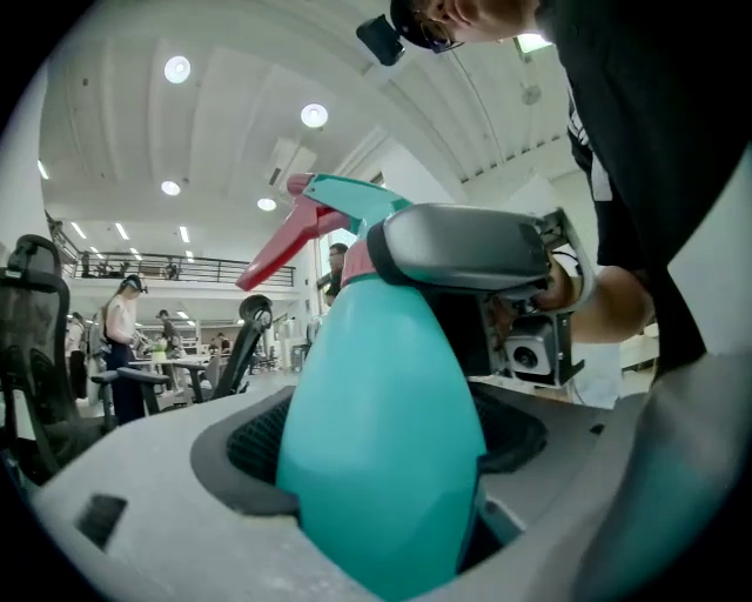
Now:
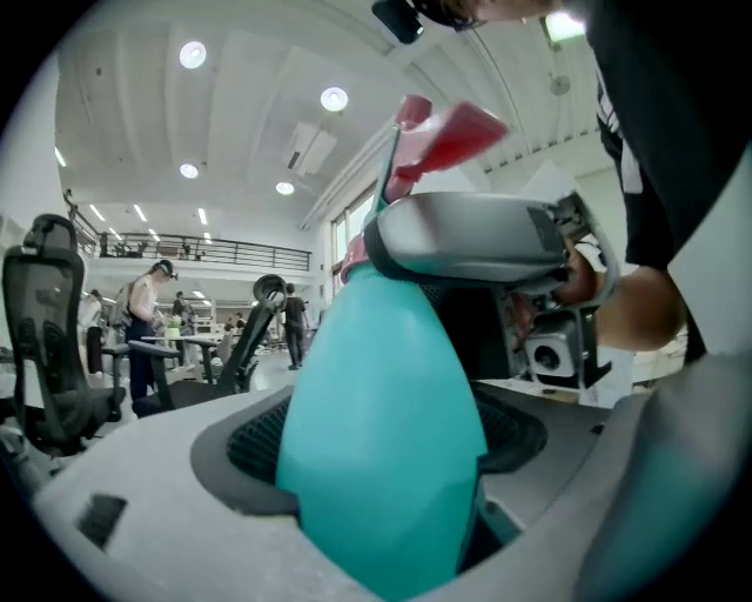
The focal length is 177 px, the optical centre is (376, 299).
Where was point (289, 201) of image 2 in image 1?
[271, 217]
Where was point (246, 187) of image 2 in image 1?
[228, 204]
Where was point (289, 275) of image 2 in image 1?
[274, 292]
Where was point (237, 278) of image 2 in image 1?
[222, 296]
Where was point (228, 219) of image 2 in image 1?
[210, 236]
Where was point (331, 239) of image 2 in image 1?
[315, 253]
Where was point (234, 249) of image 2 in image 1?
[217, 267]
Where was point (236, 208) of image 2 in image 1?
[218, 225]
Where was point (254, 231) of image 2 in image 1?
[237, 248]
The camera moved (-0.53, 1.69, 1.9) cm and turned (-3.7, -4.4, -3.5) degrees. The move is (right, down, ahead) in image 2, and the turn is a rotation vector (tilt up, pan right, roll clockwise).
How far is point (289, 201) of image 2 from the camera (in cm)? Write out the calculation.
Match in image 1: (271, 217)
Lens distortion: too large to triangulate
Depth ≈ 525.9 cm
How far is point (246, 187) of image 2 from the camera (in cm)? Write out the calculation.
Match in image 1: (228, 204)
Lens distortion: too large to triangulate
Depth ≈ 434.3 cm
